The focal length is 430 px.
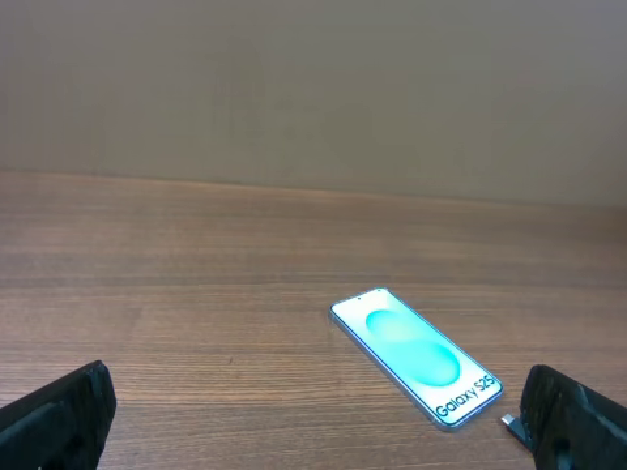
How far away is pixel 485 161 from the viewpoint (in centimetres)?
63.9

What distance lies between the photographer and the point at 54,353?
314mm

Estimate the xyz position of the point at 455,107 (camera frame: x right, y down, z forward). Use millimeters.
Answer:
(200, -179, 590)

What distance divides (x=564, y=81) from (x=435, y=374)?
49.3 cm

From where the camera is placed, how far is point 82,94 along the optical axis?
0.530 metres

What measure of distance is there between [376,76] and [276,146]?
16.4cm

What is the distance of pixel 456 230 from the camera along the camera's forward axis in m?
0.566

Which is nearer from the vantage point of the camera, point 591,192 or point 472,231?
point 472,231

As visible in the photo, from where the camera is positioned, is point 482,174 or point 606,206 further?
point 606,206

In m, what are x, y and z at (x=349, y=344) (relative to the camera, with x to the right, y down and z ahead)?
(0.031, 0.092, 0.357)

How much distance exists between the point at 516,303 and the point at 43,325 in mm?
437

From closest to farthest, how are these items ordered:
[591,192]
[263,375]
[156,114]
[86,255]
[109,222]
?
[263,375] < [86,255] < [109,222] < [156,114] < [591,192]

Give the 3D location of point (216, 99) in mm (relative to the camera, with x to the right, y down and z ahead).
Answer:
(-125, -175, 550)

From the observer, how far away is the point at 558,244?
566 mm

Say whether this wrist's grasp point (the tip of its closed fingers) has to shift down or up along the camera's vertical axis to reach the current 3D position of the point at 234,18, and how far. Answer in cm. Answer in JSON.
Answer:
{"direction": "up", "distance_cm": 29.1}

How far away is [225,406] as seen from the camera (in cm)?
29.1

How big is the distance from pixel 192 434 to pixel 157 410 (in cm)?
3.1

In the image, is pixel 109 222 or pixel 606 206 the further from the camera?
pixel 606 206

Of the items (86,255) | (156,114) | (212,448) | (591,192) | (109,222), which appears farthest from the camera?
(591,192)

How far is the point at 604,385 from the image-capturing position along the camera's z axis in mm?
345

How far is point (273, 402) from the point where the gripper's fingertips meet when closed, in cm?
22.2

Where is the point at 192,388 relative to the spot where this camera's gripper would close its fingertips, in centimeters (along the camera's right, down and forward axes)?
(-8.7, 7.5, 20.6)

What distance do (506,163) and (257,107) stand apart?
1.261ft

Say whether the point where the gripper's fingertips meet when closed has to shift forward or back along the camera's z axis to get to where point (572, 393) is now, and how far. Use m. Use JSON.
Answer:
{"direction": "back", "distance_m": 0.018}

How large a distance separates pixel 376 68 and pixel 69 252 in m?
0.421

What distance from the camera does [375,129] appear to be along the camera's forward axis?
59.4 cm

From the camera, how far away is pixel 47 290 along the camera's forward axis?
373 millimetres
